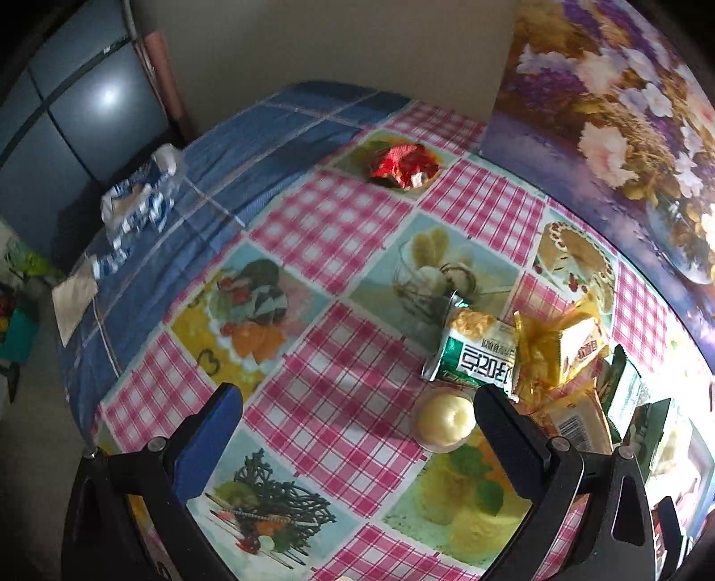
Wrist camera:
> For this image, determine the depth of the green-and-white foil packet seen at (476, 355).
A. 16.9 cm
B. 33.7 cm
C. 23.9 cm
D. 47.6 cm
A
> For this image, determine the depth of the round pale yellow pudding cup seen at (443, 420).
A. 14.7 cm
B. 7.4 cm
A
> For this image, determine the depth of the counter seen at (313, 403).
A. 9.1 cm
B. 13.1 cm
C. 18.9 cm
C
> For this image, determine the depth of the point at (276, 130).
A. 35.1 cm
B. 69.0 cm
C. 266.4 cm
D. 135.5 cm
A
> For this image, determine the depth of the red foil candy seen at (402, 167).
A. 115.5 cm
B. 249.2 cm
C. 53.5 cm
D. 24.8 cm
D
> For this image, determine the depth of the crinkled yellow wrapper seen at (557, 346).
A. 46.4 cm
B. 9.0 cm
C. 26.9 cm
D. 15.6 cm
D
